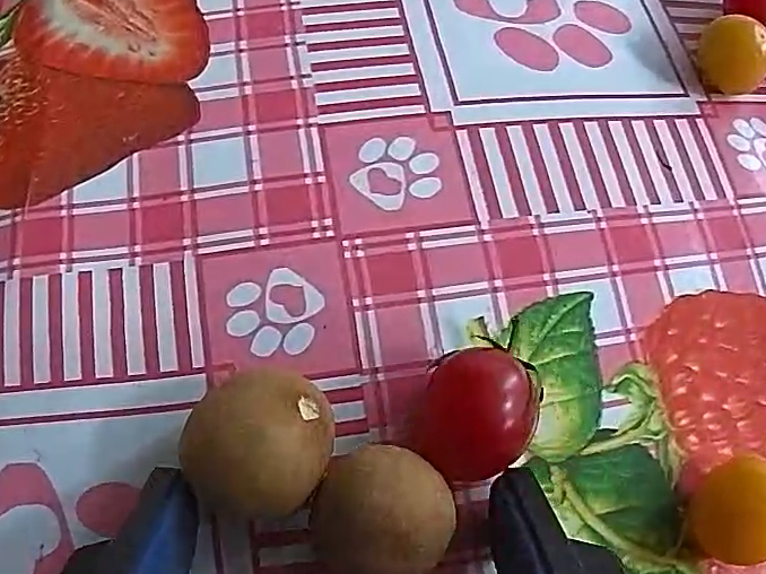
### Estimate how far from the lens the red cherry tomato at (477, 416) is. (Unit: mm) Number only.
116

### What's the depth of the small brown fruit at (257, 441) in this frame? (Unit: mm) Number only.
107

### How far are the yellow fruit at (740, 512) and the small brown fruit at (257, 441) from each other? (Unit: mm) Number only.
89

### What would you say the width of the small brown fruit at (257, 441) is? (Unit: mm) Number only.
25

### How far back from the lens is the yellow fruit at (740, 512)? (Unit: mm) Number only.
110

